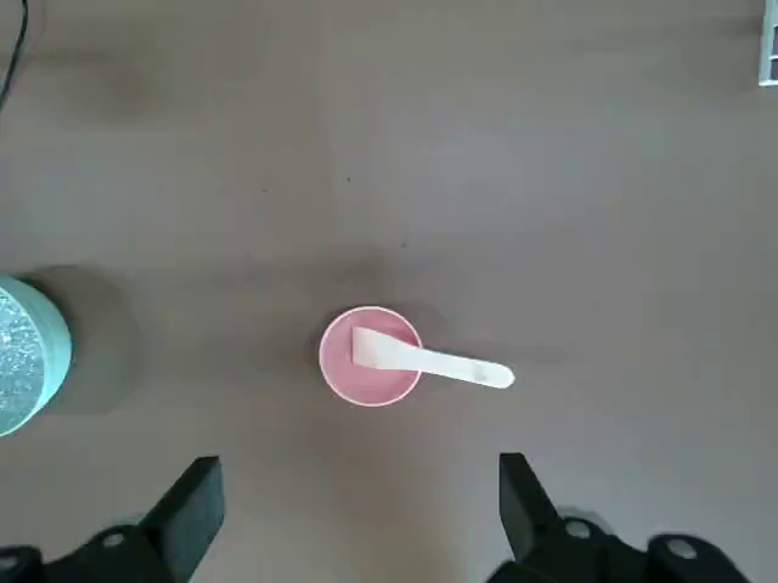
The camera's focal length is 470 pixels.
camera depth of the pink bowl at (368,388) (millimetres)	568
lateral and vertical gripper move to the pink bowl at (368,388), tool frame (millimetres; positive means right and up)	(-19, -107)
